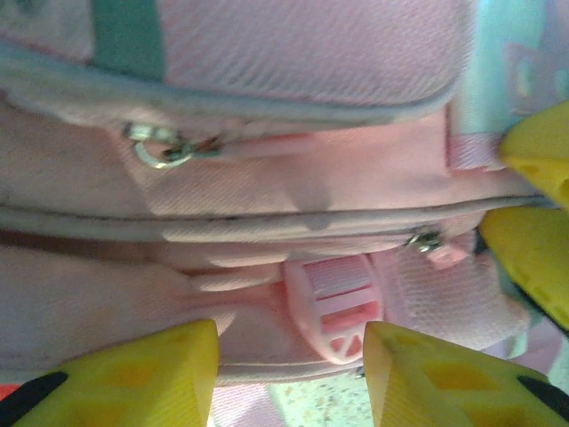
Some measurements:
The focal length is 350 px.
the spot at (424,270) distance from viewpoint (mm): 128
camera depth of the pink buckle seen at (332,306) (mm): 100
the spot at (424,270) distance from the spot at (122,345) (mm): 102
